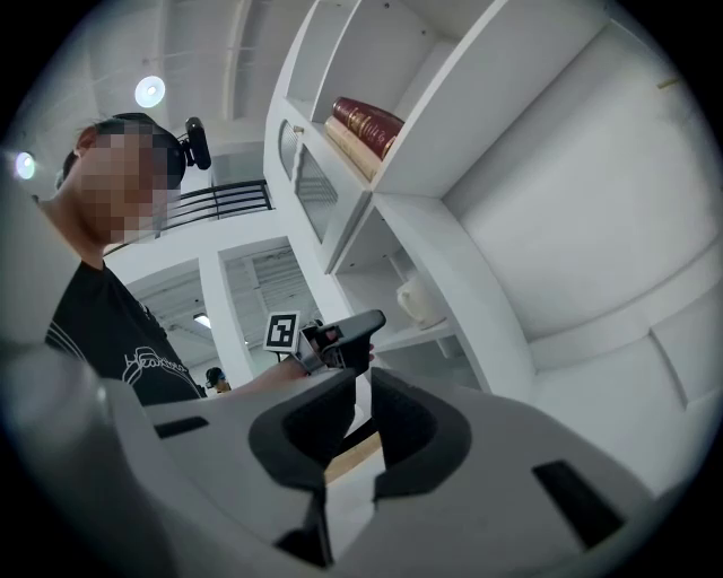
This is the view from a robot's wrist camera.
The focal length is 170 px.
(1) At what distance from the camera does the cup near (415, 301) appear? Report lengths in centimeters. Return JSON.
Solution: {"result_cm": 29.8}
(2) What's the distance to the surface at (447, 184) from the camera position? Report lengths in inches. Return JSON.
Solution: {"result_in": 13.2}
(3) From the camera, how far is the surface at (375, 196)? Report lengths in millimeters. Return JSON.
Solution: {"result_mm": 265}
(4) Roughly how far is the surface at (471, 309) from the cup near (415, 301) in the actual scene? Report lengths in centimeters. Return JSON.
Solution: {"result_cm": 9.6}
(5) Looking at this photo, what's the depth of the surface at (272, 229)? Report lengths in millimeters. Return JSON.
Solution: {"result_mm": 1744}
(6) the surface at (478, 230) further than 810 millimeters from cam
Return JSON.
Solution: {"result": false}
